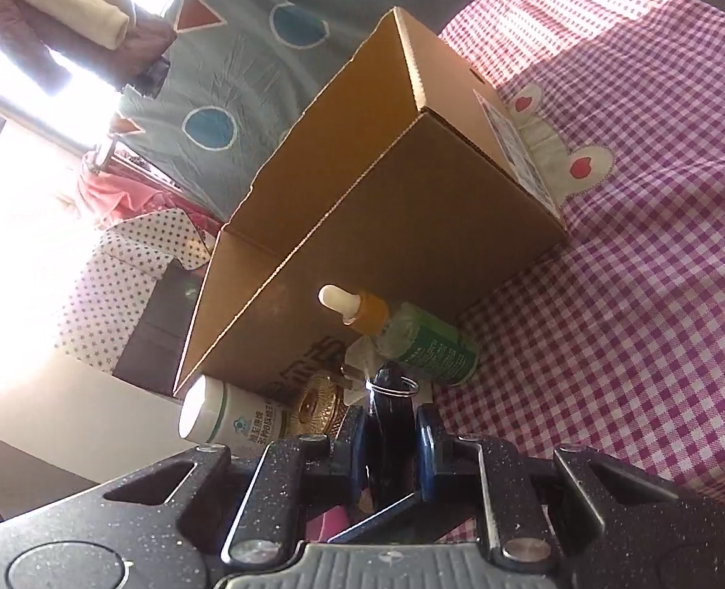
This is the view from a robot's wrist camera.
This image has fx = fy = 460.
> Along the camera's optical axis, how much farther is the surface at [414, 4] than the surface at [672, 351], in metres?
1.2 m
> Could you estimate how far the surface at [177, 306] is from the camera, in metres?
1.3 m
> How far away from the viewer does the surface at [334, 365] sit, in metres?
0.3 m
